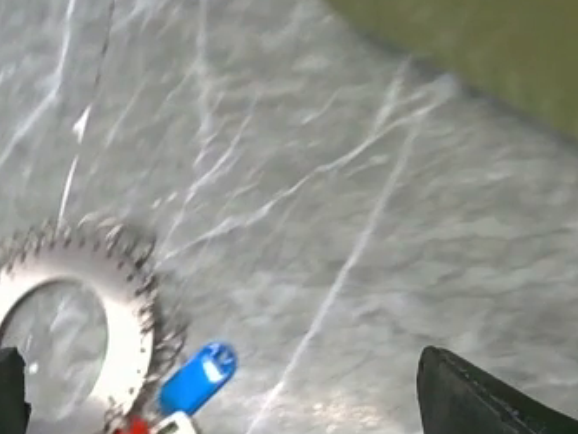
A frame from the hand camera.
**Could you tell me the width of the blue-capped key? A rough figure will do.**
Somewhere near 1 inch.

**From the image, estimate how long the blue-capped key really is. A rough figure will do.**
Probably 2 inches.

